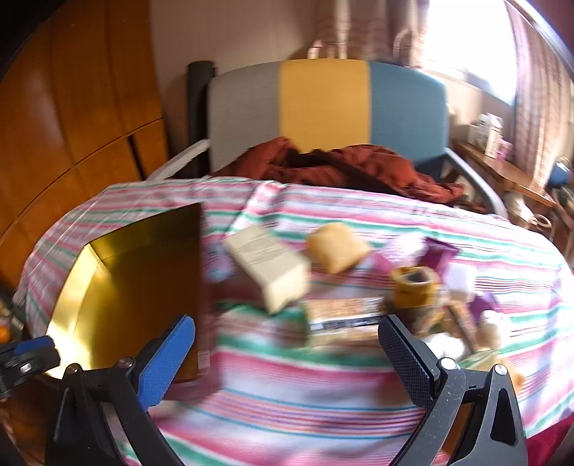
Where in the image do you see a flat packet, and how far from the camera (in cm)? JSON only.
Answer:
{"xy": [344, 315], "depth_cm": 20.9}

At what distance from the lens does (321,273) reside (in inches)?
10.92

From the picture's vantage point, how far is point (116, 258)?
0.331m

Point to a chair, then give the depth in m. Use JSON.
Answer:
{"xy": [323, 104], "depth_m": 0.755}

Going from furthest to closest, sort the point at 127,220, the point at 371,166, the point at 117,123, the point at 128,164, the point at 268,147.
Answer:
1. the point at 128,164
2. the point at 117,123
3. the point at 268,147
4. the point at 371,166
5. the point at 127,220

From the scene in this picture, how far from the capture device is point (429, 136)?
0.701m

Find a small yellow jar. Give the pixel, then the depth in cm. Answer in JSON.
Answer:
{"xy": [414, 287], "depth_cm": 19.0}

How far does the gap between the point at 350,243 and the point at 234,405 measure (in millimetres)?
223

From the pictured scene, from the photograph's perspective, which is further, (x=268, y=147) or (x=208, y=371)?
(x=268, y=147)

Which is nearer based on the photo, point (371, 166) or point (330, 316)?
point (330, 316)

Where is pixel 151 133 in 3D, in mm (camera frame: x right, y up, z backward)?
(-837, 732, -1045)

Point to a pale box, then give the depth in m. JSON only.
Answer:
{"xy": [269, 265], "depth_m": 0.219}

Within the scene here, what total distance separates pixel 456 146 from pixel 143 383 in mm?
1402

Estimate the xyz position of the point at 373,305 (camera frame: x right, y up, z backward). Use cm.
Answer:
(9.3, -5.8, -21.8)

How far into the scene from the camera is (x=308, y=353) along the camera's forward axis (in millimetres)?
202

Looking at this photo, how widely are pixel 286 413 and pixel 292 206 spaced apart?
324mm

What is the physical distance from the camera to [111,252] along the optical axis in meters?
0.327

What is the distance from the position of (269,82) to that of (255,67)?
12.3 cm

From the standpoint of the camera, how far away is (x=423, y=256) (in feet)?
0.734

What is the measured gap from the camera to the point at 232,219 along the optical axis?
0.374 metres

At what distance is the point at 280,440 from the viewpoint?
0.447 ft
